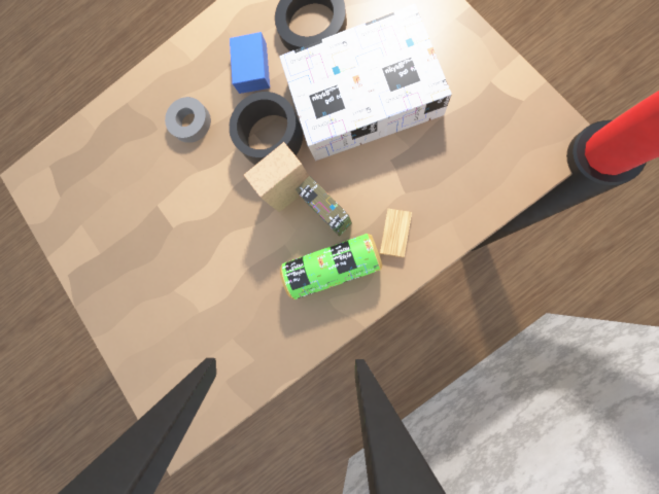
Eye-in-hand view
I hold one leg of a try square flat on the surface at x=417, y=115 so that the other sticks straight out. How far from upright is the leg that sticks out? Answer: roughly 90 deg
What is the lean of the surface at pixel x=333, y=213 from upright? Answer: roughly 90 deg
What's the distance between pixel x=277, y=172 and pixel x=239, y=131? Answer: roughly 0.123 m
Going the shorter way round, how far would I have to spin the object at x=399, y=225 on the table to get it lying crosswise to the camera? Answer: roughly 79 deg
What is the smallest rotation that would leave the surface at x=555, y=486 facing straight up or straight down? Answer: roughly 90 deg
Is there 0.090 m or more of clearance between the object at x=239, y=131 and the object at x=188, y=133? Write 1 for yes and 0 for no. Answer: 0
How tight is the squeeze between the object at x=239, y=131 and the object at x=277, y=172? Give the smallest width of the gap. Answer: roughly 0.014 m
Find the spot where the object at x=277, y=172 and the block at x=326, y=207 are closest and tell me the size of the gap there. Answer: roughly 0.008 m
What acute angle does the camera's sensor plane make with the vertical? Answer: roughly 79 deg
